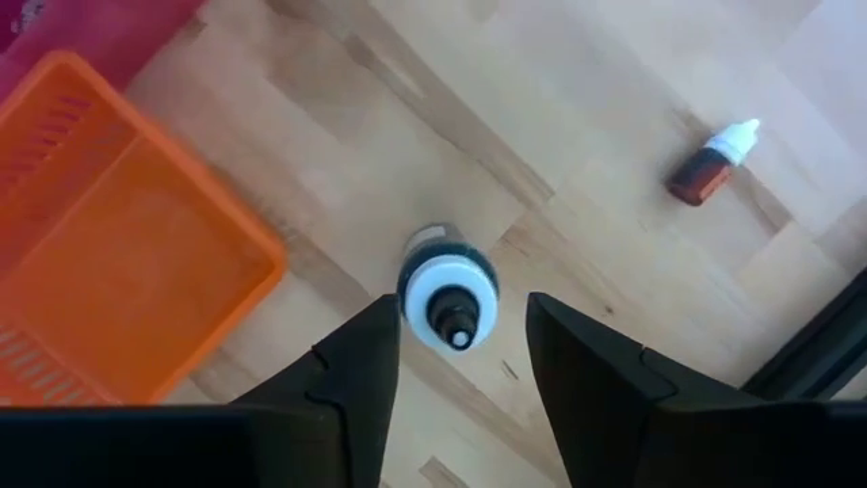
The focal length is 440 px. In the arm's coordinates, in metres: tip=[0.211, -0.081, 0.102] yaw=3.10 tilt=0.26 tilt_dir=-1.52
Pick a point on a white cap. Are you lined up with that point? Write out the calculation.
White cap: at (449, 288)
Where the gripper would land: (472, 310)
Error right in the picture ≈ -0.006 m
Error up in the picture ≈ 0.005 m
Picture right, in the arm's axes = (cos(yaw), sin(yaw)) = (cos(3.10), sin(3.10)) = (-0.999, 0.042)
Picture up, in the arm's axes = (-sin(yaw), cos(yaw)) = (-0.042, -0.999)
Move = error right · picture right + error up · picture up = -0.006 · (-0.999, 0.042) + 0.005 · (-0.042, -0.999) = (0.006, -0.005) m
Target = tip + move = (0.211, -0.081) + (0.006, -0.005) = (0.217, -0.086) m
Distance to move = √(0.006² + (-0.005)²) = 0.008 m
Lined up (within 0.02 m)? 0.008 < 0.02, so yes
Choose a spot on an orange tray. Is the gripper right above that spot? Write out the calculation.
Orange tray: at (123, 271)
Where the gripper would land: (472, 310)
Error right in the picture ≈ -0.167 m
Error up in the picture ≈ -0.007 m (measured in the arm's xy plane; from this camera angle, the point appears above the landing spot)
Picture right, in the arm's axes = (cos(yaw), sin(yaw)) = (cos(3.10), sin(3.10)) = (-0.999, 0.042)
Picture up, in the arm's axes = (-sin(yaw), cos(yaw)) = (-0.042, -0.999)
Move = error right · picture right + error up · picture up = -0.167 · (-0.999, 0.042) + (-0.007) · (-0.042, -0.999) = (0.167, 0.000) m
Target = tip + move = (0.211, -0.081) + (0.167, 0.000) = (0.378, -0.081) m
Distance to move = √(0.167² + 0.000²) = 0.167 m
Lined up (within 0.02 m)? 0.167 ≥ 0.02, so no
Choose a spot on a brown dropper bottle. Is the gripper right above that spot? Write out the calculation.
Brown dropper bottle: at (711, 161)
Where the gripper would land: (472, 310)
Error right in the picture ≈ 0.118 m
Error up in the picture ≈ 0.046 m
Picture right, in the arm's axes = (cos(yaw), sin(yaw)) = (cos(3.10), sin(3.10)) = (-0.999, 0.042)
Picture up, in the arm's axes = (-sin(yaw), cos(yaw)) = (-0.042, -0.999)
Move = error right · picture right + error up · picture up = 0.118 · (-0.999, 0.042) + 0.046 · (-0.042, -0.999) = (-0.120, -0.041) m
Target = tip + move = (0.211, -0.081) + (-0.120, -0.041) = (0.091, -0.122) m
Distance to move = √((-0.120)² + (-0.041)²) = 0.127 m
Lined up (within 0.02 m)? 0.127 ≥ 0.02, so no
